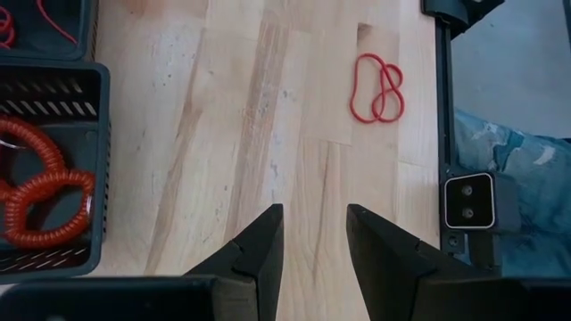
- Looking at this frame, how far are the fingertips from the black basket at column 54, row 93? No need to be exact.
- Something like 7 inches.
